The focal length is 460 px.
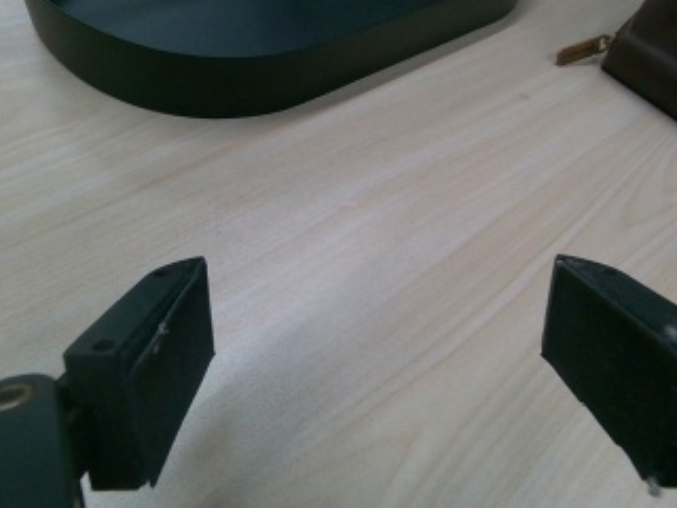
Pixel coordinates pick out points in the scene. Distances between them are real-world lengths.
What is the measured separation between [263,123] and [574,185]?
5.57 inches

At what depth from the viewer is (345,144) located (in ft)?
0.631

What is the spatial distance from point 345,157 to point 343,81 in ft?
0.138

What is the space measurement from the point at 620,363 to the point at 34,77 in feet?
0.694

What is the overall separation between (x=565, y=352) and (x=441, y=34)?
0.644ft

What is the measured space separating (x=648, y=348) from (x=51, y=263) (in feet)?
0.509

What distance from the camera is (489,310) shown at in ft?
0.545

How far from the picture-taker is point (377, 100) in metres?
0.210

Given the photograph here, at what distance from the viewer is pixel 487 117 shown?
0.221m

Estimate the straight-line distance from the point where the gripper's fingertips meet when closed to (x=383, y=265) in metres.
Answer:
0.054

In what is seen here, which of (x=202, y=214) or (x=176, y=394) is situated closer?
(x=176, y=394)

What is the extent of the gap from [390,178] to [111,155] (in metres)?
0.106

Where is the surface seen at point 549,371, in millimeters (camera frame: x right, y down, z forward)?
(72, 40, 158)

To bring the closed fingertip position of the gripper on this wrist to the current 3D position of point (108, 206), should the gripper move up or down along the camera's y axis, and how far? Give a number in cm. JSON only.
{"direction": "up", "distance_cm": 2.4}

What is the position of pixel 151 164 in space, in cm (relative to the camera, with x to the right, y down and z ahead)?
(-6.9, -3.3, 16.8)

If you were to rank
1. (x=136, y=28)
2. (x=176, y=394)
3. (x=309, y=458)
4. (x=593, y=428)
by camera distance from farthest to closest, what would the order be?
1. (x=136, y=28)
2. (x=593, y=428)
3. (x=309, y=458)
4. (x=176, y=394)

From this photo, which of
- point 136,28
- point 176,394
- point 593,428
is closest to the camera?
point 176,394

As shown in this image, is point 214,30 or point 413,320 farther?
point 214,30

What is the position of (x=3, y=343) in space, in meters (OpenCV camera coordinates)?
(-0.095, 0.025, 0.128)

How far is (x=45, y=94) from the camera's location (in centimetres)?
17.3

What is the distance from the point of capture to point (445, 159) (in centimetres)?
20.0

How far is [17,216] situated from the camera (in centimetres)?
14.7

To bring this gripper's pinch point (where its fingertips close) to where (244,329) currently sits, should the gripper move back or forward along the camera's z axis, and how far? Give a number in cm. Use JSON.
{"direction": "forward", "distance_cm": 3.1}

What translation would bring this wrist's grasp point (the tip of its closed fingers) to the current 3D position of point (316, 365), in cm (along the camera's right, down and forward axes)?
(-1.6, 2.7, 3.0)

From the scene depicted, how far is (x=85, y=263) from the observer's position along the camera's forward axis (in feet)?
0.473

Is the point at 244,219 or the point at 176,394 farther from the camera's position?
the point at 244,219

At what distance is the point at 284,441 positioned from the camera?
0.428ft
